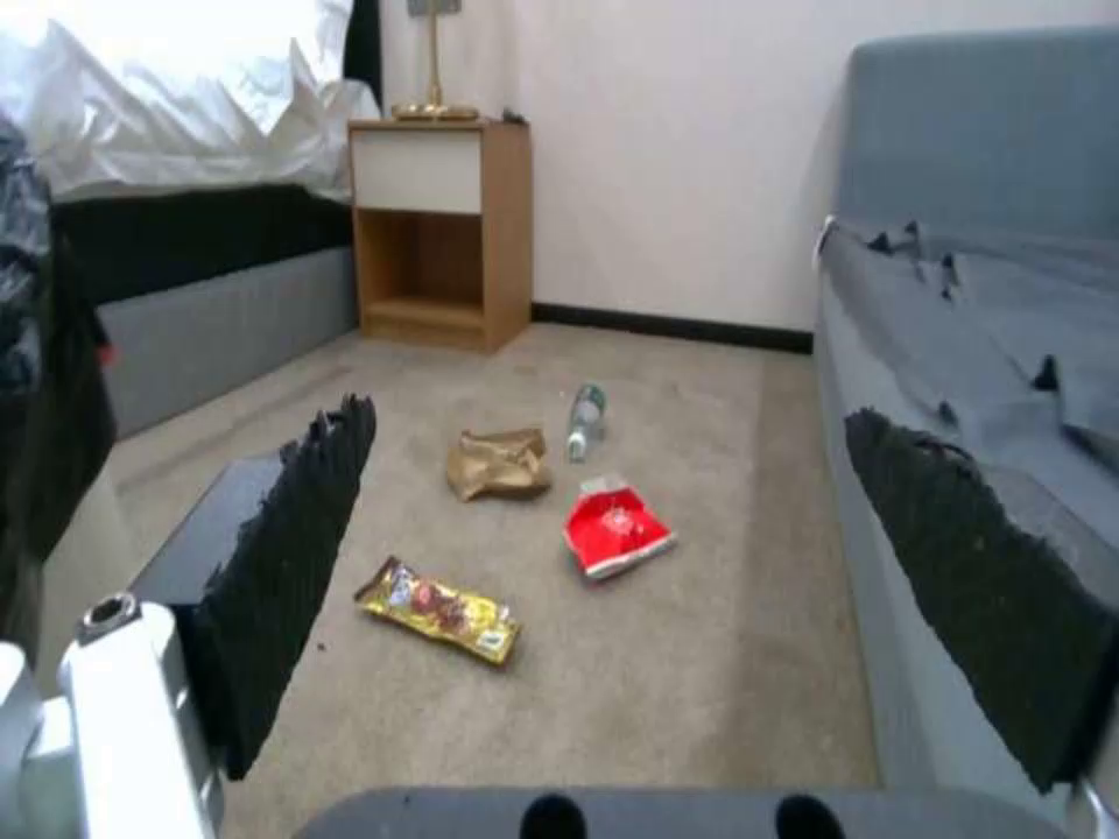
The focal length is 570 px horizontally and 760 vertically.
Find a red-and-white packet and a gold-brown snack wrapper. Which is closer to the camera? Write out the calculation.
Red-and-white packet: pixel (612, 531), depth ≈ 77.2 cm
Gold-brown snack wrapper: pixel (472, 621), depth ≈ 65.3 cm
Depths: 65.3 < 77.2
Answer: gold-brown snack wrapper
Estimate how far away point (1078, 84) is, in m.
1.119
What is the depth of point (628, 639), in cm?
66.3
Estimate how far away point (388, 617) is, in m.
0.673
